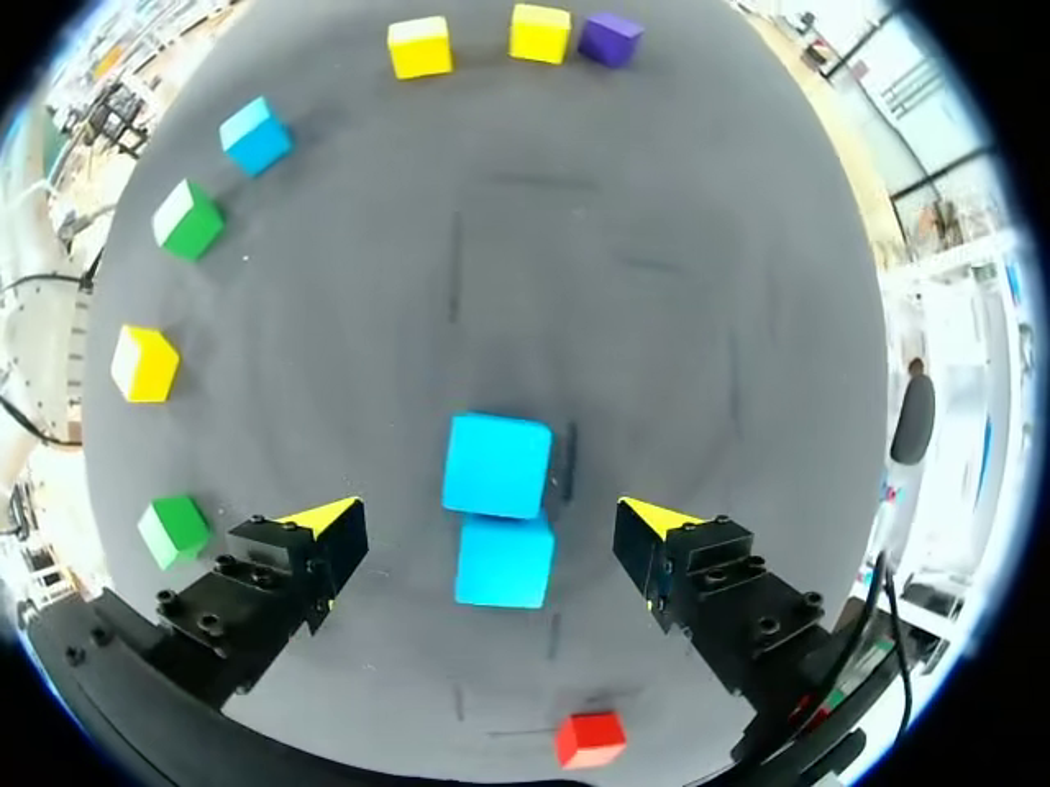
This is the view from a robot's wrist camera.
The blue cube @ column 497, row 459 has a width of 3.0 cm.
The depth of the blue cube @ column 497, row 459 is 10.1 cm.
